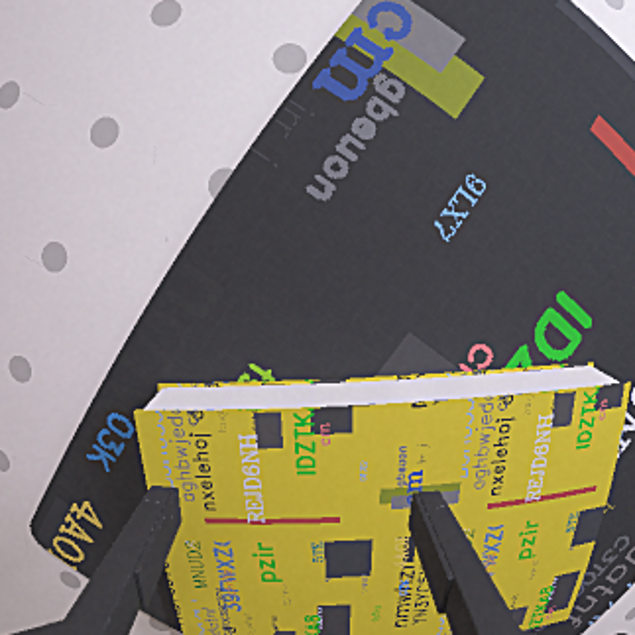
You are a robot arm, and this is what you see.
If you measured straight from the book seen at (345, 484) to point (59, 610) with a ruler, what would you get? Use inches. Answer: 8.4 inches
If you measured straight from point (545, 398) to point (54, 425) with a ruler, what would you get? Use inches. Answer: 8.5 inches
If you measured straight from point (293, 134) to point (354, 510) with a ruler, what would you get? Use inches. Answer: 5.8 inches
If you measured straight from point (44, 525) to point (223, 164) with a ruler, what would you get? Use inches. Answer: 8.1 inches
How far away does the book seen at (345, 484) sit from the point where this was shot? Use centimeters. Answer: 16.8 centimeters
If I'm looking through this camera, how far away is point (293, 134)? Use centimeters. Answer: 17.3 centimeters
